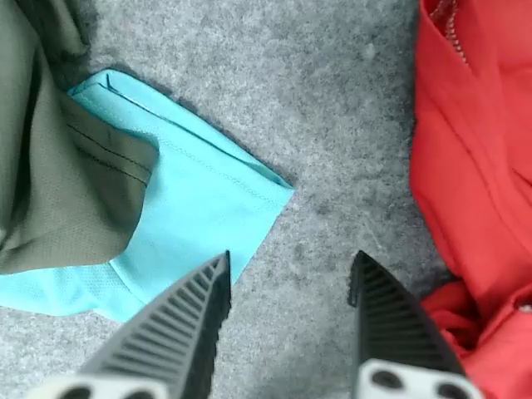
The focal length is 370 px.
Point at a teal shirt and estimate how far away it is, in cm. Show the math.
Location: (199, 200)
Endpoints: (114, 320), (191, 113)
Size in the image = sqrt((191 - 114)**2 + (320 - 113)**2) = 221 px
True size ~ 11.7 cm
Depth = focal length * true size / size in the image = 370 * 11.7 / 221 = 19.6 cm
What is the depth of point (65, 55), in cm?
16.4
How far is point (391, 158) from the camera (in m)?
0.197
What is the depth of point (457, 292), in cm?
21.3
